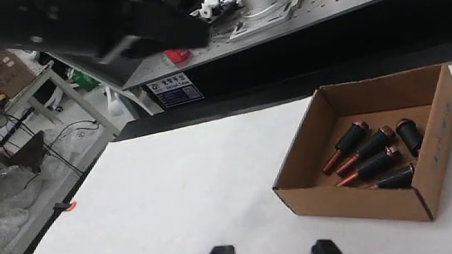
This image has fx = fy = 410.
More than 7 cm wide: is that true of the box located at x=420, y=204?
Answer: Yes.
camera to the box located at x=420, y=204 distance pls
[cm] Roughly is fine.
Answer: 33 cm.
